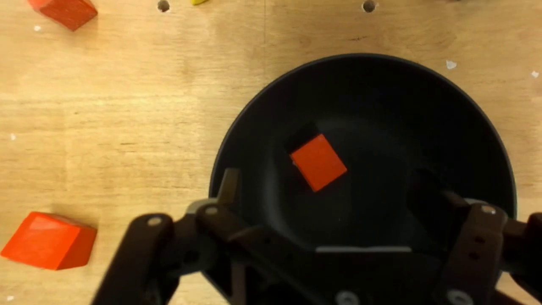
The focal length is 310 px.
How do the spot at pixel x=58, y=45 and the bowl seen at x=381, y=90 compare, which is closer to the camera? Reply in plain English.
Comparing how far the spot at pixel x=58, y=45 and the bowl seen at x=381, y=90 are from the camera, the nearer is the bowl seen at x=381, y=90.
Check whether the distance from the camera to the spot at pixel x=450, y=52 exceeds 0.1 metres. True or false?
true
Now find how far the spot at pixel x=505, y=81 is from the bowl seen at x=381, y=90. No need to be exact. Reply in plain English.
From the bowl seen at x=381, y=90 to the spot at pixel x=505, y=81 it is 0.11 metres.
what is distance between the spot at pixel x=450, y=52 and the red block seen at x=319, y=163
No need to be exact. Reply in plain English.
The segment joining the spot at pixel x=450, y=52 and the red block seen at x=319, y=163 has a length of 0.13 metres.
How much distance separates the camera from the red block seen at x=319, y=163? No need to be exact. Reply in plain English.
In this image, the depth of the red block seen at x=319, y=163 is roughly 0.22 metres.
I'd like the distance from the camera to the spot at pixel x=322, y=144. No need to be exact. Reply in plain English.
Seen from the camera, the spot at pixel x=322, y=144 lies at a depth of 0.22 metres.
